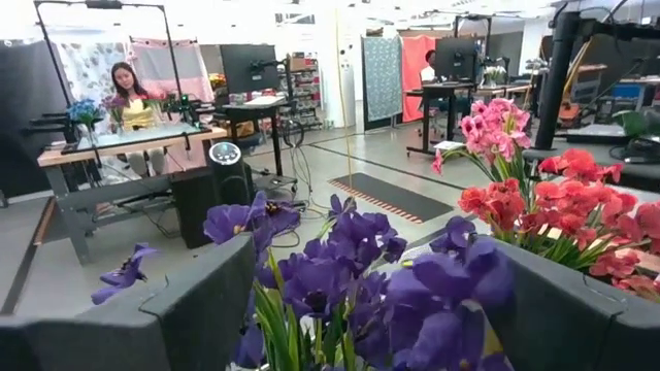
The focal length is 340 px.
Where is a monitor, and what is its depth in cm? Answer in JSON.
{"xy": [251, 77], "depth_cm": 320.1}
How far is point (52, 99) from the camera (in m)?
2.73
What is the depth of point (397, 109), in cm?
581.9
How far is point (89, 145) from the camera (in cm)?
239.5
